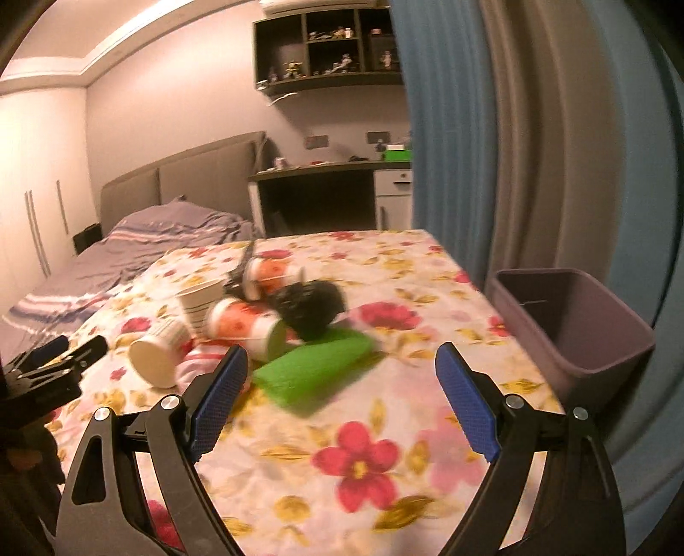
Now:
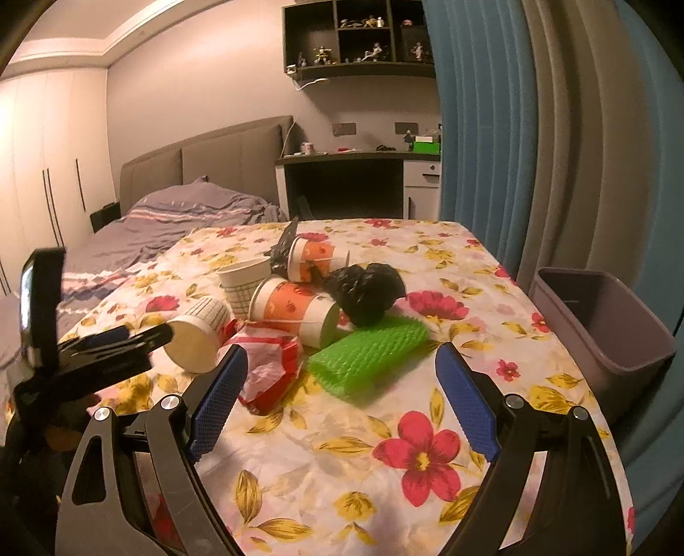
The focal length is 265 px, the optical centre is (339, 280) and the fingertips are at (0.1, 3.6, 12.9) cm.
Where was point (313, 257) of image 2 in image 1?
[266, 275]
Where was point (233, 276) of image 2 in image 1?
[189, 298]
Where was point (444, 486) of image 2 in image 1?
[380, 495]
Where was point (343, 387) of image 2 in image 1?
[284, 399]
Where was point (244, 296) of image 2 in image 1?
[200, 316]
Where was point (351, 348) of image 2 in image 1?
[292, 362]
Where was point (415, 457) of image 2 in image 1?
[352, 465]
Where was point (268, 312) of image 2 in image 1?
[219, 330]
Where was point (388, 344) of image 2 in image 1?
[328, 357]
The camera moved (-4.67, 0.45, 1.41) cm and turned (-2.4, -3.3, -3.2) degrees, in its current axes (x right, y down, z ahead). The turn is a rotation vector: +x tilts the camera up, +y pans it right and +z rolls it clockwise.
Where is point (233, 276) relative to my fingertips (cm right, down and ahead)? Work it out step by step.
Match in image 1: (189, 298)
Lens distortion: too large to triangulate
Depth: about 27.3 cm
Right of the camera: about -11.7 cm
Down from the camera: about -0.4 cm
Offset = (right, down, depth) - fingertips = (-11.7, -0.4, 27.3) - (0.1, 3.6, 12.9) = (-11.8, -4.0, 14.4) cm
Between the fingers? no
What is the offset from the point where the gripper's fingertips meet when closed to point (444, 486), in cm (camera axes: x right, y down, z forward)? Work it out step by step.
Match in image 1: (380, 495)
Lens distortion: too large to triangulate
Depth: about 13.8 cm
Right of the camera: about 7.6 cm
Down from the camera: about 15.1 cm
Offset = (right, down, depth) - fingertips = (7.6, 15.1, 13.8) - (0.1, 3.6, 12.9) = (7.5, 11.5, 0.9) cm
Between the fingers? no
